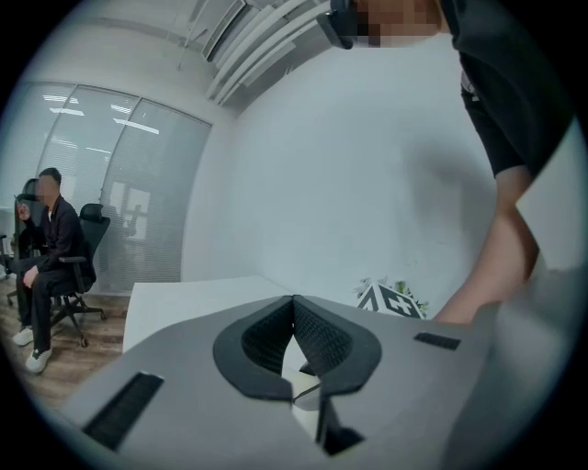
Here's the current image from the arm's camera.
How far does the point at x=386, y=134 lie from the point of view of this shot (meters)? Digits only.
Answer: 0.403
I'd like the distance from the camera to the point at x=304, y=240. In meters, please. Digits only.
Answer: 0.615
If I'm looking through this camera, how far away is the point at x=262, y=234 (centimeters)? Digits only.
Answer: 82.7
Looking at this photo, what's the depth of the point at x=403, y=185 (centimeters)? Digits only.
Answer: 36.8
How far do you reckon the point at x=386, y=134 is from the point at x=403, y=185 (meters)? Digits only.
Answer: 0.225
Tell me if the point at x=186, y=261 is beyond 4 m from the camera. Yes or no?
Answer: no
